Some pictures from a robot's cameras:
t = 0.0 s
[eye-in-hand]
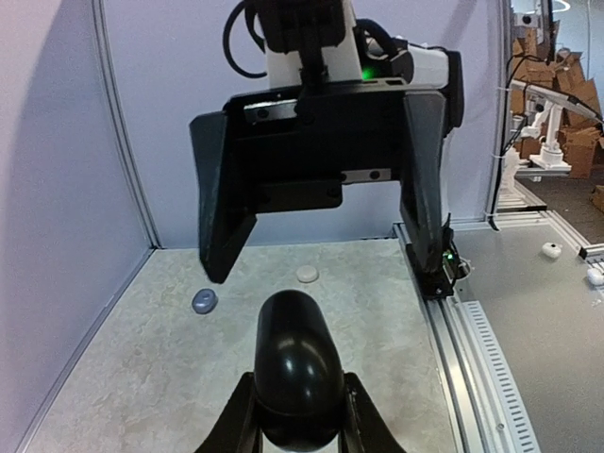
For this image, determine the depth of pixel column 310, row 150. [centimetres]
17.1 cm
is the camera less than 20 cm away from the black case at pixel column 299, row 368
yep
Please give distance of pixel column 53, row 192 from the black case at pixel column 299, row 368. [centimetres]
72.1 cm
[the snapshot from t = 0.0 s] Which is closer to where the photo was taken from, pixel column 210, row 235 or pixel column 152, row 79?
pixel column 210, row 235
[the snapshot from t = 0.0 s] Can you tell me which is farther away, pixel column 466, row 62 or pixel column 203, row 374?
pixel column 466, row 62
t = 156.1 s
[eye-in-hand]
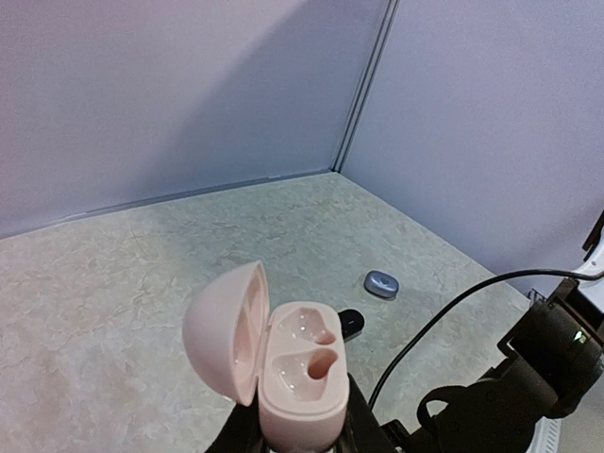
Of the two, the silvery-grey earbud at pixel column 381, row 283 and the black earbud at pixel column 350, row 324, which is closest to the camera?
the black earbud
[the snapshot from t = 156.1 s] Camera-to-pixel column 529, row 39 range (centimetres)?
58.5 cm
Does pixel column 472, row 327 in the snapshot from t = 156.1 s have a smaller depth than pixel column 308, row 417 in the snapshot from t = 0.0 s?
nope
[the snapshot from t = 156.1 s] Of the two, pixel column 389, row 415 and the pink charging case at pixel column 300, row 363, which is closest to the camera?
the pink charging case at pixel column 300, row 363
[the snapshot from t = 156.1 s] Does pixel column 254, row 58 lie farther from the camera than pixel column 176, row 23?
yep
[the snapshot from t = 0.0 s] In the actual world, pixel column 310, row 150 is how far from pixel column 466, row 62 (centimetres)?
71.1 cm
